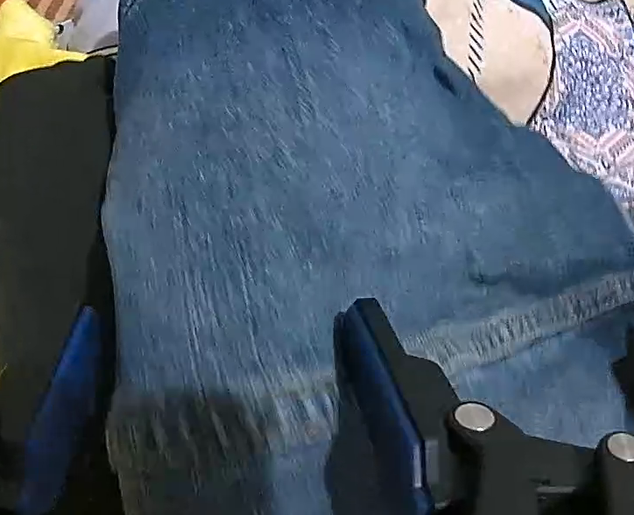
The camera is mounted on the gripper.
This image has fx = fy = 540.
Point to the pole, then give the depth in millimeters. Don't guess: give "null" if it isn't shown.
null
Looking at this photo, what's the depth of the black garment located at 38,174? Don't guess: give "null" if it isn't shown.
152 millimeters
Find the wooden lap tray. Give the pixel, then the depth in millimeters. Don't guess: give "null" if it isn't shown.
null
